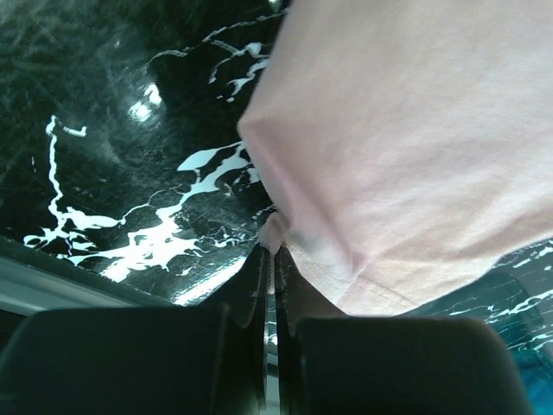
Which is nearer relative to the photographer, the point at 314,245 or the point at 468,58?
the point at 468,58

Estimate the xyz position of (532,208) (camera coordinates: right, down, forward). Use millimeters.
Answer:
(126, -1, 165)

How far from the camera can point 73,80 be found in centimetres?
9.8

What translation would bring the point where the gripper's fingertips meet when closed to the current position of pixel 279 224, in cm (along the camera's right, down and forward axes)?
(0.3, -1.3, 0.4)

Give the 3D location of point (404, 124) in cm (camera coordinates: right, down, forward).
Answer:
(4.8, -3.3, 12.7)

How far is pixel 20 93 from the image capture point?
9.8 cm

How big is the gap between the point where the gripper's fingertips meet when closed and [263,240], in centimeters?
1.1

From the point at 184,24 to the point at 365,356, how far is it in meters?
0.096

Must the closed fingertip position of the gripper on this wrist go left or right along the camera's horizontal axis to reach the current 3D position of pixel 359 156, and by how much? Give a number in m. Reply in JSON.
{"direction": "right", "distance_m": 0.034}

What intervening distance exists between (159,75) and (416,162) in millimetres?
103

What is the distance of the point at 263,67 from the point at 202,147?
3.6 centimetres

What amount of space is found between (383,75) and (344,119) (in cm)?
1.9

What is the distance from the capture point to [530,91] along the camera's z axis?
12.3 centimetres

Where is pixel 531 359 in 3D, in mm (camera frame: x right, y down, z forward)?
(325, 190, 427)

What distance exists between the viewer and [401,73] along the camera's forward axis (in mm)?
112

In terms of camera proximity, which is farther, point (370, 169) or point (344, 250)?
point (344, 250)

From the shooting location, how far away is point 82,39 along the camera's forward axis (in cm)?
9.1

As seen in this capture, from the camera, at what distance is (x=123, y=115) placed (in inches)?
4.26

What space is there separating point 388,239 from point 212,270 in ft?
0.305

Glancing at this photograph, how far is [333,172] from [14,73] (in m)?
0.109

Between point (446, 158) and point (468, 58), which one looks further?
point (446, 158)

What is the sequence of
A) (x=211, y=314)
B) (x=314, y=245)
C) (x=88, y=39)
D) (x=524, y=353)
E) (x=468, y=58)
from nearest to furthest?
1. (x=211, y=314)
2. (x=88, y=39)
3. (x=468, y=58)
4. (x=314, y=245)
5. (x=524, y=353)

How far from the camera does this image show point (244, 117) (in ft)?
0.379

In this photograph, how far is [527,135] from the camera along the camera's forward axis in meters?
0.137

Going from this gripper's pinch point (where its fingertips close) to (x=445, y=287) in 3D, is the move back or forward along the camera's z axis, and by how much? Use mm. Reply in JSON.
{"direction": "forward", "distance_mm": 53}

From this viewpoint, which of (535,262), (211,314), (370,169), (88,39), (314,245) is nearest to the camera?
(211,314)

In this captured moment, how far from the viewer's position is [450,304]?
0.264 meters
